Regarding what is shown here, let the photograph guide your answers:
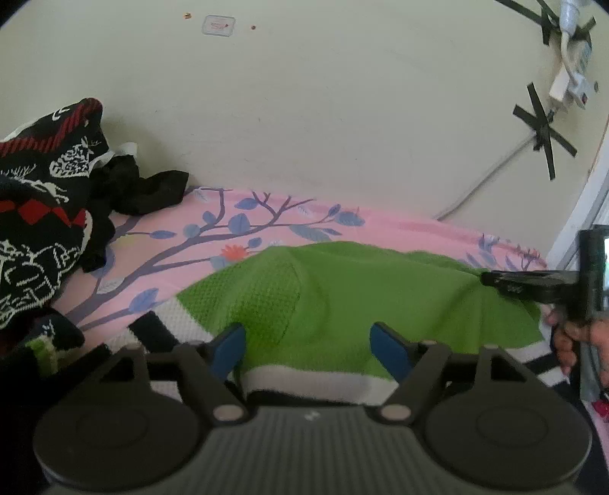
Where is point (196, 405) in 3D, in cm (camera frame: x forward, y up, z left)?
(6.4, -3.8, 3.0)

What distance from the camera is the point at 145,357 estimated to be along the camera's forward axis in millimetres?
82

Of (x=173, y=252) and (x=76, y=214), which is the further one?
(x=173, y=252)

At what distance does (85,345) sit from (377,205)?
0.370 meters

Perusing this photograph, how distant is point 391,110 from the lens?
302 millimetres

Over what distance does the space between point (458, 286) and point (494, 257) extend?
0.888 ft

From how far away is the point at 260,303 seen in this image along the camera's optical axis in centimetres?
17.0

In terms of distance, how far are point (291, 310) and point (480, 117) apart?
0.370m

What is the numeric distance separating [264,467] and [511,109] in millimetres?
485

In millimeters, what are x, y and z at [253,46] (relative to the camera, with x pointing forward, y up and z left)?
(238, 231, 62)

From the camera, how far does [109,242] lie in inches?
8.56

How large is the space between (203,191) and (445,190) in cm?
33.8

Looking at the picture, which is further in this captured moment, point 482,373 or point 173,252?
point 173,252

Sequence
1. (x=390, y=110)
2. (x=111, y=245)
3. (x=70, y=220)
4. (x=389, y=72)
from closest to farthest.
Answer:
(x=70, y=220) → (x=111, y=245) → (x=389, y=72) → (x=390, y=110)

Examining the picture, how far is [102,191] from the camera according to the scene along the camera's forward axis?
0.223 metres

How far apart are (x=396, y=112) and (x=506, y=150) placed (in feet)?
0.673

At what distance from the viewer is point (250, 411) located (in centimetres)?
6.1

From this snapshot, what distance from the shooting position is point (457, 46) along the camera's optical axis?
0.247m

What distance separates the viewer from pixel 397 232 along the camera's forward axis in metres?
0.381

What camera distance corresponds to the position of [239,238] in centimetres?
27.9

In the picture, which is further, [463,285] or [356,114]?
[356,114]

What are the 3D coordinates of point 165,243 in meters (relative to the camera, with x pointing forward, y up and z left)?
(0.240, 0.016, 0.136)

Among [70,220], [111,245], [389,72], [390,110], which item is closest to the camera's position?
[70,220]
